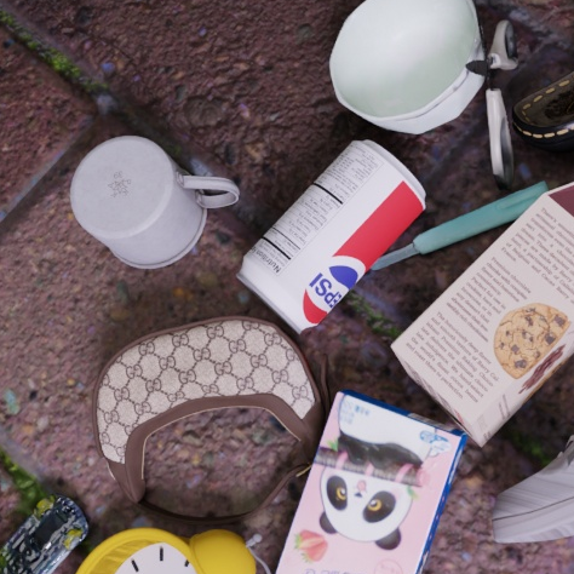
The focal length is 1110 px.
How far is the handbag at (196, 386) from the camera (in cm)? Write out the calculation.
Edges: (92, 417), (324, 417)
Physical span: about 16.1 cm
Span in the image = 324 - 92 = 232 px
Distance from the camera = focal length * physical span / span in the image = 1110 * 16.1 / 232 = 77.0 cm
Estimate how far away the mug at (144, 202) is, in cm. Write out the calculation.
Edges: (75, 170), (202, 233)
Physical span: about 10.5 cm
Span in the image = sqrt((202 - 75)^2 + (233 - 170)^2) = 142 px
Distance from the camera = focal length * physical span / span in the image = 1110 * 10.5 / 142 = 82.1 cm
